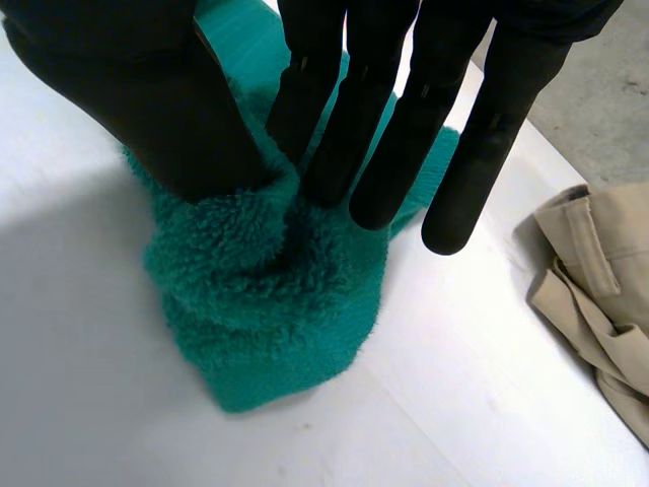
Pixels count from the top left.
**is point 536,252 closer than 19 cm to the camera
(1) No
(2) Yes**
(1) No

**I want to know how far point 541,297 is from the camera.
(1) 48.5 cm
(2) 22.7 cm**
(2) 22.7 cm

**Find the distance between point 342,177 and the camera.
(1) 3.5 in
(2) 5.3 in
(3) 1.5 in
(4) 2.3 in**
(2) 5.3 in

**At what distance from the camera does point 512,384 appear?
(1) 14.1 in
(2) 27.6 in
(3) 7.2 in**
(3) 7.2 in

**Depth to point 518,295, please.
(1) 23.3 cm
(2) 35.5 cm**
(1) 23.3 cm

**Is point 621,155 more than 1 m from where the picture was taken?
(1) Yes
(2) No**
(2) No

